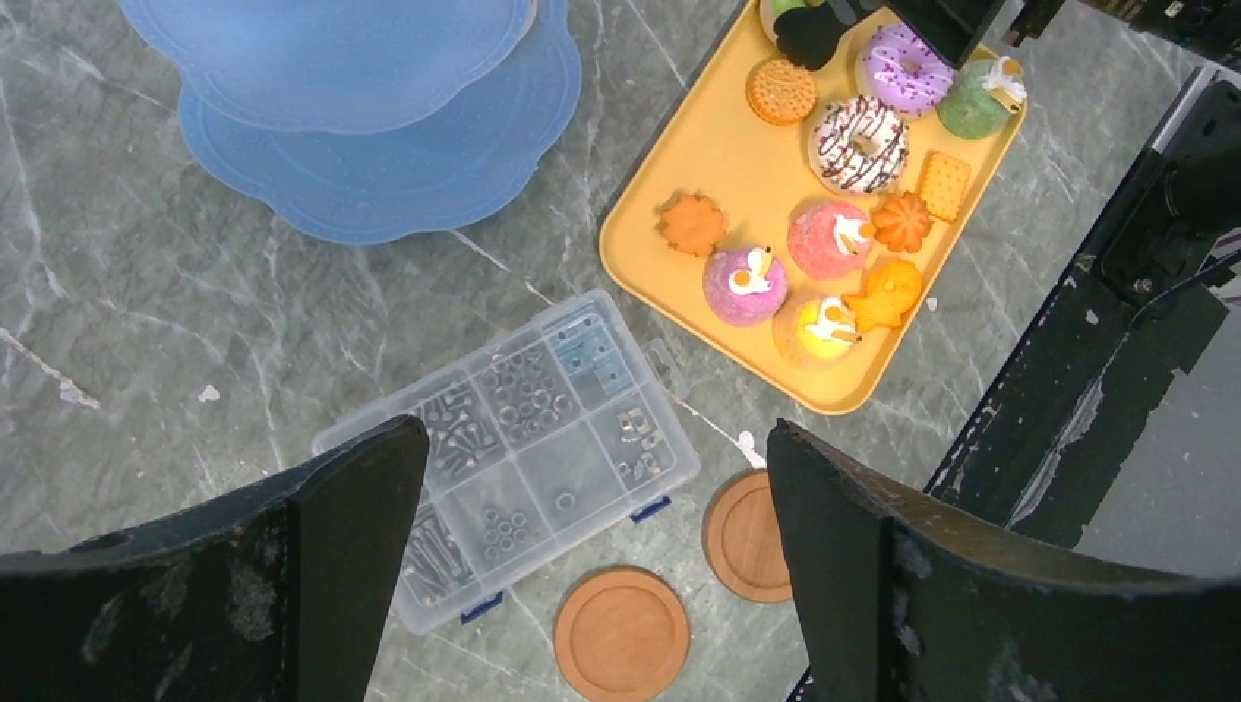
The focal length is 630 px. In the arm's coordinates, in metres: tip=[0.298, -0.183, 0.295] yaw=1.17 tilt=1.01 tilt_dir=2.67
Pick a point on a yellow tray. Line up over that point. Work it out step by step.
Yellow tray: pixel (726, 157)
Spot straight below the gripper: (564, 427)
Gap right in the image ≈ 0.113 m
Gap up in the image ≈ 0.193 m
Image right, in the arm's axes = (cos(yaw), sin(yaw)) = (cos(1.17), sin(1.17)) = (0.390, 0.921)
Image up, in the arm's axes = (-sin(yaw), cos(yaw)) = (-0.921, 0.390)
Move = gap right × image right + gap up × image up = 0.113 × (0.390, 0.921) + 0.193 × (-0.921, 0.390) = (-0.134, 0.179) m
Goal = tip + move = (0.298, -0.183) + (-0.134, 0.179) = (0.164, -0.004) m
Length of the move = √((-0.134)² + 0.179²) = 0.224 m
Lined up already (within 0.02 m)? 0.224 ≥ 0.02, so no
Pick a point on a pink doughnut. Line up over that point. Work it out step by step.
Pink doughnut: pixel (906, 76)
Spot straight below the gripper: (564, 427)
Gap right in the image ≈ 0.235 m
Gap up in the image ≈ 0.247 m
Image right, in the arm's axes = (cos(yaw), sin(yaw)) = (cos(1.17), sin(1.17)) = (0.390, 0.921)
Image up, in the arm's axes = (-sin(yaw), cos(yaw)) = (-0.921, 0.390)
Move = gap right × image right + gap up × image up = 0.235 × (0.390, 0.921) + 0.247 × (-0.921, 0.390) = (-0.136, 0.313) m
Goal = tip + move = (0.298, -0.183) + (-0.136, 0.313) = (0.162, 0.130) m
Length of the move = √((-0.136)² + 0.313²) = 0.341 m
Lined up already (within 0.02 m)? 0.341 ≥ 0.02, so no
